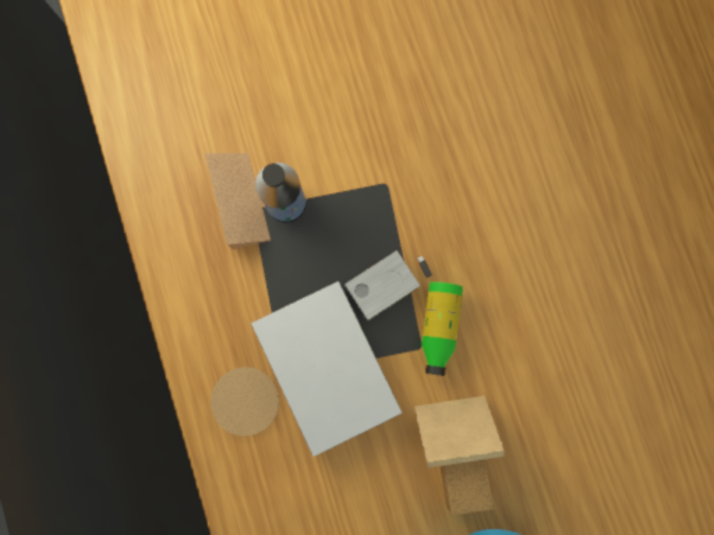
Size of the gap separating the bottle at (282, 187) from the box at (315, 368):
12.0 cm
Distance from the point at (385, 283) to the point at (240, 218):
24.2 cm
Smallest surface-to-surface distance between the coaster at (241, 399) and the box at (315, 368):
1.1 cm
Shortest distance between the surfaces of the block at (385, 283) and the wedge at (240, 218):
13.7 cm
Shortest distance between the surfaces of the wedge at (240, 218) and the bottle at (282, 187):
0.7 cm
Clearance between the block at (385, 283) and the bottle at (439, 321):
1.3 cm
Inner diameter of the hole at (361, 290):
2.2 cm
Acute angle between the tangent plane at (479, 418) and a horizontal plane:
51°
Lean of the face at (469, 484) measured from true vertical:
90°
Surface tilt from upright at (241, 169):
48°
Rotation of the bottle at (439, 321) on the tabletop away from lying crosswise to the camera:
82°
